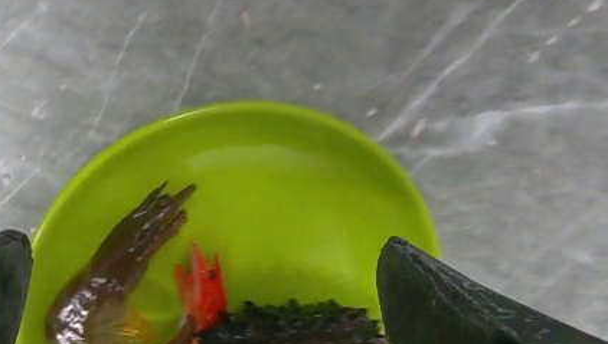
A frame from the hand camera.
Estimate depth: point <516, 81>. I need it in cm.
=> The depth of point <516, 81> is 24.6 cm.
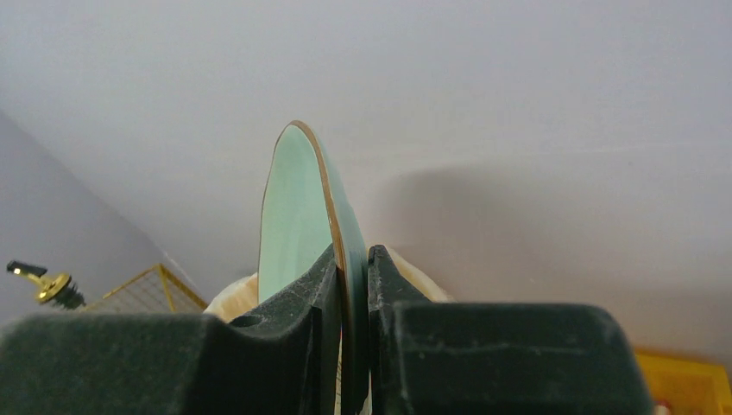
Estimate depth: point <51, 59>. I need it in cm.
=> The depth of point <51, 59> is 36.7 cm.
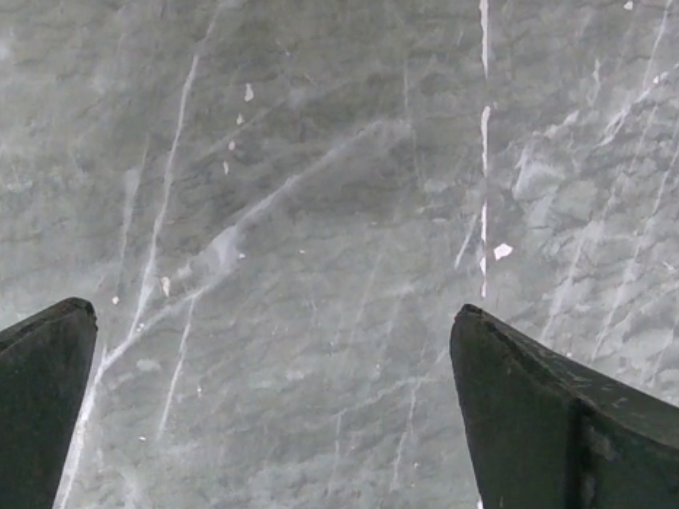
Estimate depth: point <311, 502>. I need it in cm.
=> The depth of point <311, 502> is 27.3 cm.
